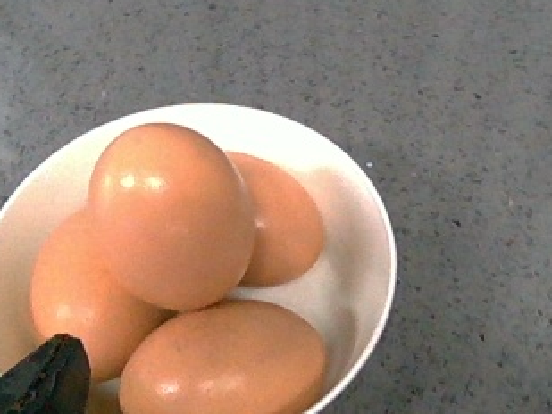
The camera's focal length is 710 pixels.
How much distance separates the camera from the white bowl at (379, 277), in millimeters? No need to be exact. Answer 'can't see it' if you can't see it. 200 millimeters
